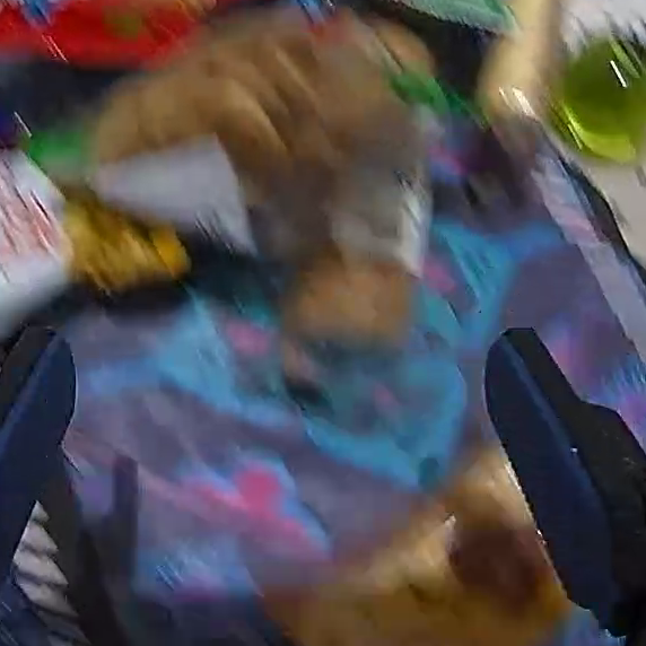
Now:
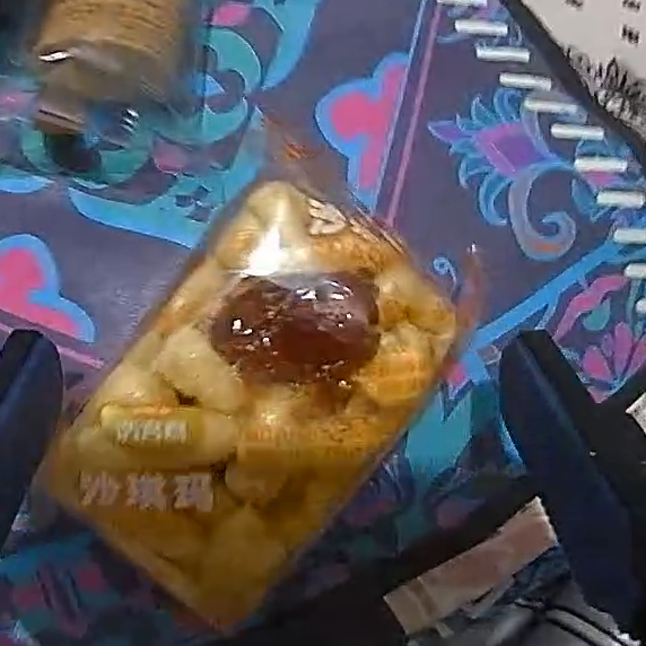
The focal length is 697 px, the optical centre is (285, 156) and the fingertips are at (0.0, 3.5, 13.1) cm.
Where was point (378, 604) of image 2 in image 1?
out of view
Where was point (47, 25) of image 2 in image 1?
[305, 293]
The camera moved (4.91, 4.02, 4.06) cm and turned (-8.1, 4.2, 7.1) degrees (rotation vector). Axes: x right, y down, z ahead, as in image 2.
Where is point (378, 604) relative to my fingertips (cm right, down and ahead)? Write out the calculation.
Same point in image 1: out of view, so can't triangulate
Depth: about 12.4 cm
Right of the camera: about 2.0 cm
Down from the camera: about 9.5 cm
Offset = (right, down, depth) - fingertips = (2.0, 9.5, 12.4) - (0.0, 3.5, 13.1) = (2.0, 6.0, -0.7) cm
Between the fingers? no
